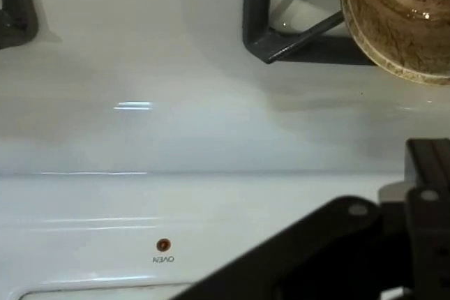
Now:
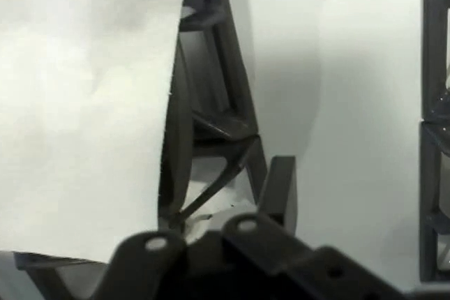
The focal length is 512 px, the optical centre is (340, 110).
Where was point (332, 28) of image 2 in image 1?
out of view
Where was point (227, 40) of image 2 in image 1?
out of view
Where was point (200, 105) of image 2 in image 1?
out of view
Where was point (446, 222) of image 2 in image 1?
out of view
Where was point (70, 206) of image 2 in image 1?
out of view
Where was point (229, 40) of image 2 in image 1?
out of view
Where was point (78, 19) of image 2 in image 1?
out of view
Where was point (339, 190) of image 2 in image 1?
out of view
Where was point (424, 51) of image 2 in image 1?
out of view
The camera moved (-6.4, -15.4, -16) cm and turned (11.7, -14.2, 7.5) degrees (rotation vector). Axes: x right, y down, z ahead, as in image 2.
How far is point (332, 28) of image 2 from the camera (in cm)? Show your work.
Same point in image 1: out of view, so can't triangulate
Depth by eye ≈ 40.0 cm
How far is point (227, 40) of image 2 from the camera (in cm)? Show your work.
Same point in image 1: out of view, so can't triangulate
Depth by eye ≈ 39.4 cm
